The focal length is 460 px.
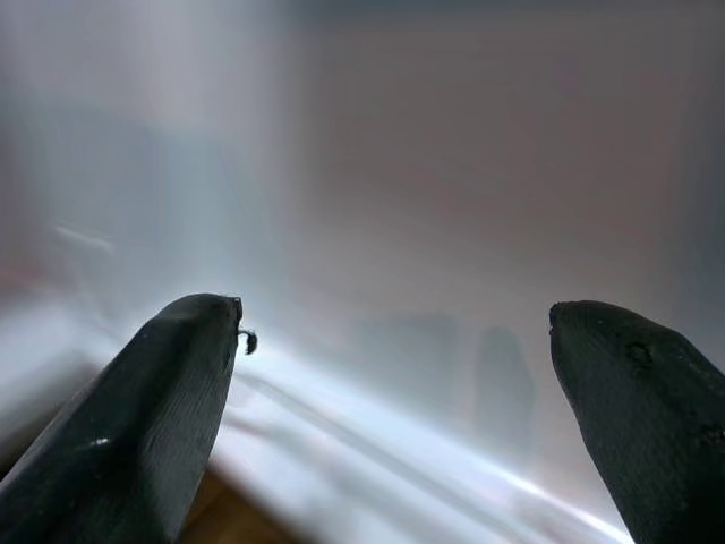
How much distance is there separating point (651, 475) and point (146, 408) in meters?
0.072

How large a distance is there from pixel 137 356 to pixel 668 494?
7.7cm

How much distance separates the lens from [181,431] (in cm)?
6.9

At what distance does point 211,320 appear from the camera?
0.081 m

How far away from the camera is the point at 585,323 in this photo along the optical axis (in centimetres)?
8.5

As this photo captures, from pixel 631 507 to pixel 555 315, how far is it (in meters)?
0.038

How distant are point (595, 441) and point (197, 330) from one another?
2.86 inches

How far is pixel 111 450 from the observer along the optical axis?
5.5 centimetres

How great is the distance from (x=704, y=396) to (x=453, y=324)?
0.373 feet

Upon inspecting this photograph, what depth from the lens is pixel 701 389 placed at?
63mm

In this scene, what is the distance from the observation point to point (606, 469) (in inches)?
3.12

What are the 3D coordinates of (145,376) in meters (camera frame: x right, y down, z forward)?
(-0.030, 0.015, 0.063)

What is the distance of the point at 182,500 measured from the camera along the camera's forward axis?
70mm

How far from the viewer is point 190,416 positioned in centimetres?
7.1

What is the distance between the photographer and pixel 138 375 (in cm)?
6.3

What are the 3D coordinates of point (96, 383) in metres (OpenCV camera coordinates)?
(-0.036, 0.016, 0.062)

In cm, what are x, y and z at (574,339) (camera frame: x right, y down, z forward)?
(4.1, 1.4, 8.9)
